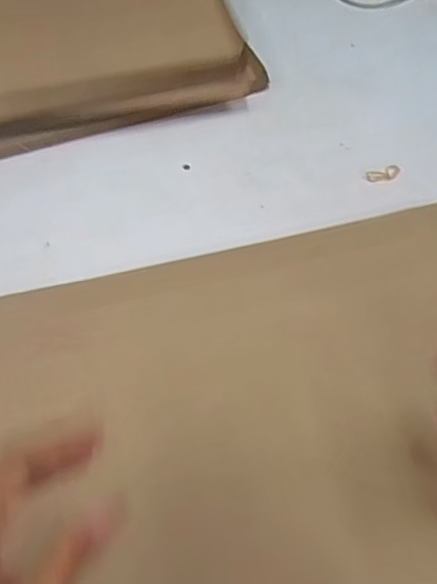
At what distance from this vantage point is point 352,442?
0.425 metres

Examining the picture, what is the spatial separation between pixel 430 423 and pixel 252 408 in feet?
0.480

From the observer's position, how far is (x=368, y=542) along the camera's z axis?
0.393m

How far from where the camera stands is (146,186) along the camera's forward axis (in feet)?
1.890

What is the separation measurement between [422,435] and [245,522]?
16.3 cm

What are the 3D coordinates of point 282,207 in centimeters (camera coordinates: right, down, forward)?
(7.2, -9.6, 57.0)

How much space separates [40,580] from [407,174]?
563mm

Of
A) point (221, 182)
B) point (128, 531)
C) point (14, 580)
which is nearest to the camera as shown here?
point (14, 580)

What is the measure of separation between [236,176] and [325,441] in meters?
0.321

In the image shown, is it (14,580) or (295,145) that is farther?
(295,145)

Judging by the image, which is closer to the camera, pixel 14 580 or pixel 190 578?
pixel 14 580

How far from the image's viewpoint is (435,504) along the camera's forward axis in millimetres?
400

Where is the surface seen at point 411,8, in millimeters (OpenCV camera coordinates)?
(291, -432, 779)

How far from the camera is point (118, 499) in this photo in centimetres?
36.0

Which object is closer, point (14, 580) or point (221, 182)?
point (14, 580)

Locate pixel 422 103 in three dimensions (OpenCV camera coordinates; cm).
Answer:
(26.6, -24.9, 67.2)

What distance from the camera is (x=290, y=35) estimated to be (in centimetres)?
72.6

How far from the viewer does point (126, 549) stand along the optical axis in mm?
344

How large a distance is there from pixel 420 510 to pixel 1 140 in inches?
22.33

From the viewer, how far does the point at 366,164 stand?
0.607 m

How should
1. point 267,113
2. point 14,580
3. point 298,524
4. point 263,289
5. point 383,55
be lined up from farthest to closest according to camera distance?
point 383,55 > point 267,113 > point 263,289 > point 298,524 > point 14,580

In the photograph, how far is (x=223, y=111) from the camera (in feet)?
2.104

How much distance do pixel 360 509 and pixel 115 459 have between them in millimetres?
201
